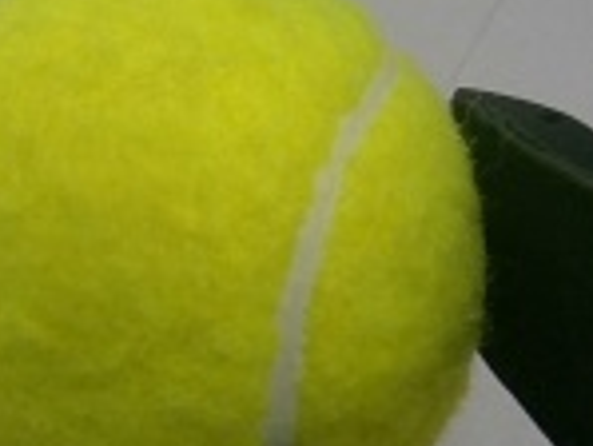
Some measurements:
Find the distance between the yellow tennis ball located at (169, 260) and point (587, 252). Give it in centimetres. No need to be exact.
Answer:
That's roughly 4 cm.
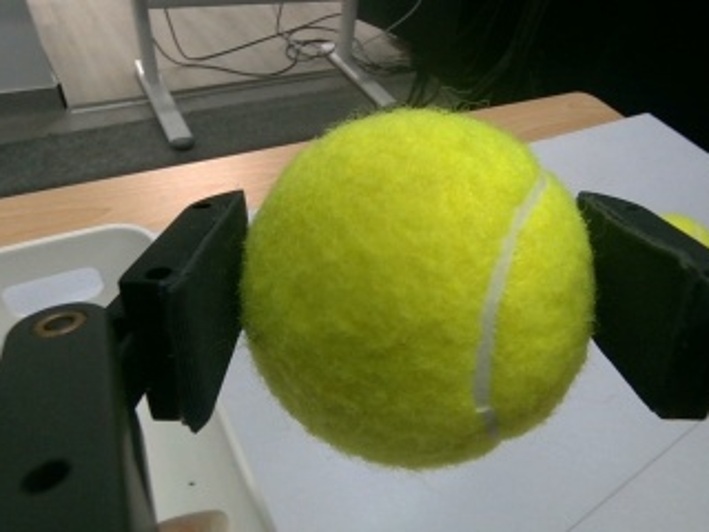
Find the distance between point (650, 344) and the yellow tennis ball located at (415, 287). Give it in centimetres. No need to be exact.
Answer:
That's roughly 5 cm.
